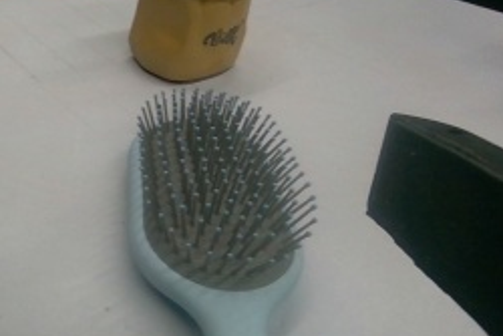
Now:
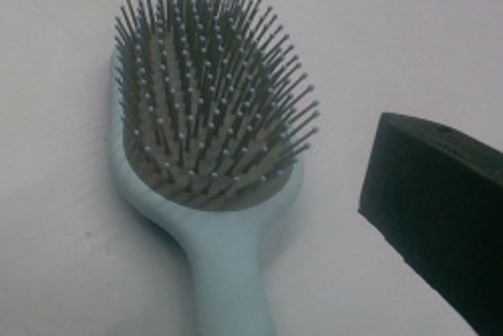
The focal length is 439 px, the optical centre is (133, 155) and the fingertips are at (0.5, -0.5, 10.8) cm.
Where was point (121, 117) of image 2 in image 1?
[141, 202]
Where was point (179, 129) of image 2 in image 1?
[195, 215]
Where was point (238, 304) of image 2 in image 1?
out of view
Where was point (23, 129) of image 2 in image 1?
[46, 210]
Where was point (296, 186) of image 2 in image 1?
[298, 271]
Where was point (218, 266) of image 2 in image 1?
out of view
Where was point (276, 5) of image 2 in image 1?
[273, 113]
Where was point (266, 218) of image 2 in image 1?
[274, 298]
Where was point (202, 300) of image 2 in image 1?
out of view
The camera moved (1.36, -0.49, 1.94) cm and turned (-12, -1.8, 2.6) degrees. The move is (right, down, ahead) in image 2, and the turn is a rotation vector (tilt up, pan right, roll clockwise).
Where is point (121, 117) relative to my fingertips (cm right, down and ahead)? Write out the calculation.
Same point in image 1: (141, 202)
Lens distortion: small
With the camera's turn undone = (141, 202) rotated by (12, 1.8, -2.6) degrees = (155, 109)
Parallax in x = 155 - 121 = 34 px
Pixels from centre = 155 - 133 = 22 px
Depth = (focal length * move right - pixels from centre * move ahead) / parallax = (439 * 1.36 - 22 * 1.94) / 34 = (597.04 - 42.68) / 34 = 554.36 / 34 = 16.3 cm
Right of the camera = (x - centre x) * depth / focal length = (121 - 133) * 16.3 / 439 = -0.4 cm
Down from the camera = (y - centre y) * depth / focal length = (117 - 155) * 16.3 / 439 = -1.4 cm
From the fingertips = (right, down, depth) - fingertips = (-0.4, -1.4, 16.3) - (0.5, -0.5, 10.8) = (-0.9, -0.9, 5.5) cm
Between the fingers? no
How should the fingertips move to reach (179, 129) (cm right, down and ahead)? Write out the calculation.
Same point in image 1: (195, 215)
Lens distortion: small
With the camera's turn undone = (195, 215) rotated by (12, 1.8, -2.6) degrees = (209, 120)
Parallax in x = 209 - 179 = 30 px
Pixels from centre = 209 - 133 = 76 px
Depth = (focal length * move right - pixels from centre * move ahead) / parallax = (439 * 1.36 - 76 * 1.94) / 30 = (597.04 - 147.44) / 30 = 449.6 / 30 = 15.0 cm
Right of the camera = (x - centre x) * depth / focal length = (179 - 133) * 15.0 / 439 = 1.6 cm
Down from the camera = (y - centre y) * depth / focal length = (129 - 155) * 15.0 / 439 = -0.9 cm
From the fingertips = (right, down, depth) - fingertips = (1.6, -0.9, 15.0) - (0.5, -0.5, 10.8) = (1.1, -0.4, 4.2) cm
Between the fingers? no
